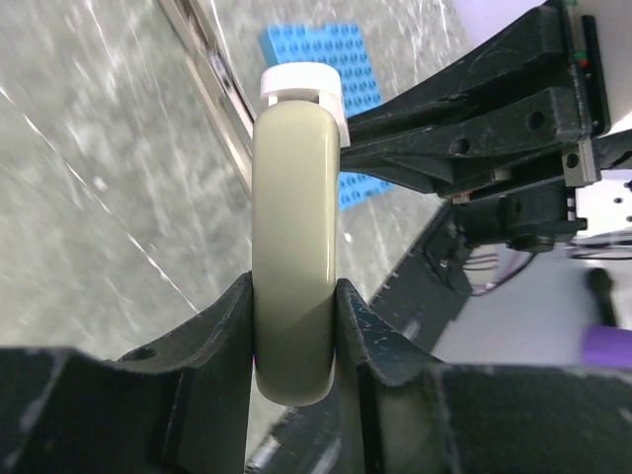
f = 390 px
Comparing how far pixel (293,409) and pixel (513,244) are from the camera, the nearer is pixel (293,409).
Pixel (218,188) sits 34.4 cm from the camera.
Pixel (575,28) lies at roughly 14.8 cm from the camera.
The estimated depth of pixel (571,95) from the camera is 14.8 cm.
